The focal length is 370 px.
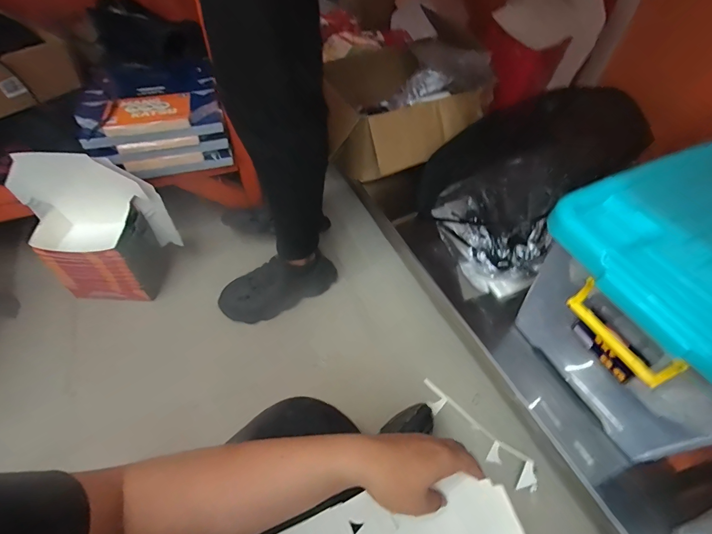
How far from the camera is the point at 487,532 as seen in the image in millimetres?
430

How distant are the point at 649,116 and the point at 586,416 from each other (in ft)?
2.380

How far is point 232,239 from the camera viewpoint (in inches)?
35.17

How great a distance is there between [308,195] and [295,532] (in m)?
0.609

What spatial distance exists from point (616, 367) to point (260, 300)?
65.2cm

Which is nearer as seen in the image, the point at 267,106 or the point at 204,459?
the point at 204,459

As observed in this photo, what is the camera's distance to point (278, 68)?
2.005ft

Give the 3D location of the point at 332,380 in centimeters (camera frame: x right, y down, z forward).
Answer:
(-5.2, 25.7, 84.6)

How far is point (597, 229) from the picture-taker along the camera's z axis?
49.4 cm

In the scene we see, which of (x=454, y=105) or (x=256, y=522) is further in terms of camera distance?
(x=454, y=105)

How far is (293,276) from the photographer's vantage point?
33.03 inches

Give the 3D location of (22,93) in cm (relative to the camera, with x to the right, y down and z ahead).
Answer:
(-62.9, -32.7, 70.6)

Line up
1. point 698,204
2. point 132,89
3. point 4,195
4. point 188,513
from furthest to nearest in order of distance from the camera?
point 132,89 → point 4,195 → point 698,204 → point 188,513

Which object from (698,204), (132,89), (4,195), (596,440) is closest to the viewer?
(698,204)

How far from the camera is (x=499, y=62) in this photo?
0.901 m

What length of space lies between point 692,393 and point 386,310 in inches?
21.73

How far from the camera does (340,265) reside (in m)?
0.929

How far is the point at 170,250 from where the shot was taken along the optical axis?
856 mm

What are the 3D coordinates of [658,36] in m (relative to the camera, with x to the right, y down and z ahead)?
(0.673, -0.512, 0.833)

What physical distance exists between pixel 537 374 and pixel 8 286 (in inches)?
42.17

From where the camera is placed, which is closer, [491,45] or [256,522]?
[256,522]

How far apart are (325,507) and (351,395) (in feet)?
1.377

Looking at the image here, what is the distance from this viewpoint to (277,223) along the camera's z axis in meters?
0.872
